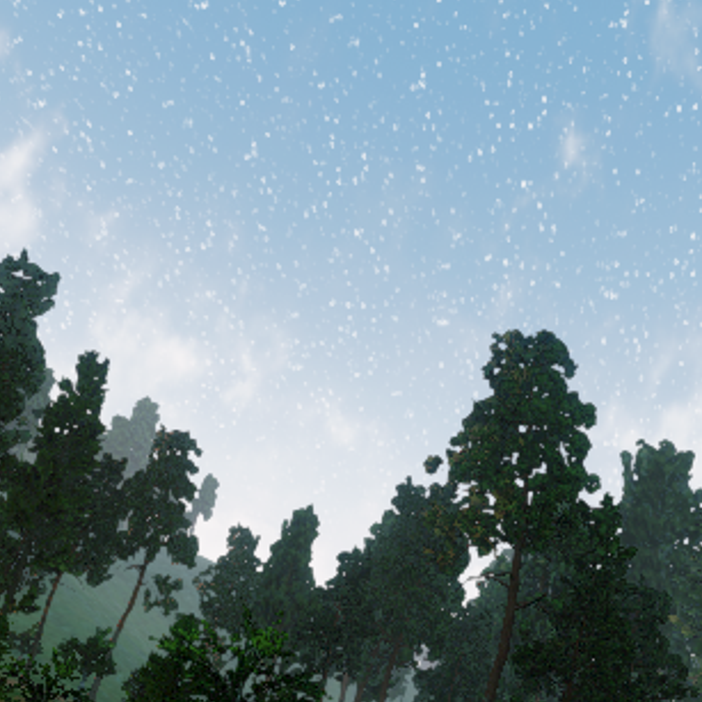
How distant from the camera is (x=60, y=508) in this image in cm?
6414

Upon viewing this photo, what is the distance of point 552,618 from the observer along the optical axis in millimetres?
71531

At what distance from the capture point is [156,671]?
53642mm

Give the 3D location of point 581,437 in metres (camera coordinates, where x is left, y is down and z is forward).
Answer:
(-23.87, 9.83, 81.03)

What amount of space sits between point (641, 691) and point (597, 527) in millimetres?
15232

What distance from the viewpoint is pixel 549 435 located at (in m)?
83.1

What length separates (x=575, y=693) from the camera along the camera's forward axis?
223 feet

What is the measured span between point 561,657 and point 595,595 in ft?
22.2

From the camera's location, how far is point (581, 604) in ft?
243

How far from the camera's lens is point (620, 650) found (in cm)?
6579

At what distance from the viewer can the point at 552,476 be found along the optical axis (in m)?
74.4

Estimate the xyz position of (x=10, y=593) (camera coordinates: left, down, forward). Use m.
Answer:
(31.41, 22.26, 61.32)

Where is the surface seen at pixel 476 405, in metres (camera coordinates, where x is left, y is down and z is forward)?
(-12.77, 6.32, 79.56)

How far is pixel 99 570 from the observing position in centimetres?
6818
